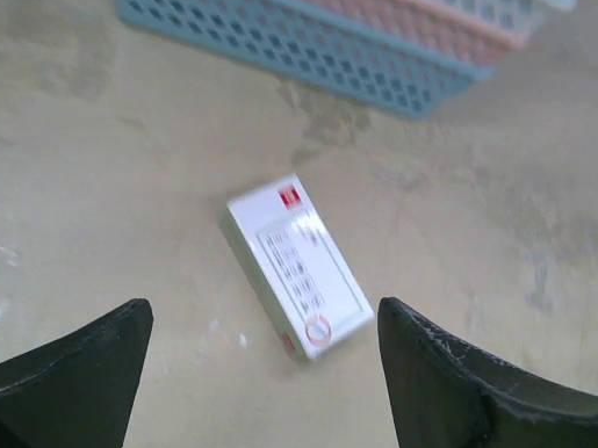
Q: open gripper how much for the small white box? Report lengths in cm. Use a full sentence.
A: Width-wise, the small white box comes in at 6.1 cm.
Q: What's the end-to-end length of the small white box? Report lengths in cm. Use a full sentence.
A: The true length of the small white box, not its pixel size, is 11.2 cm.
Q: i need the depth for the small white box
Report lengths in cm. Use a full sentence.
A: The small white box appears at a camera distance of 29.0 cm.
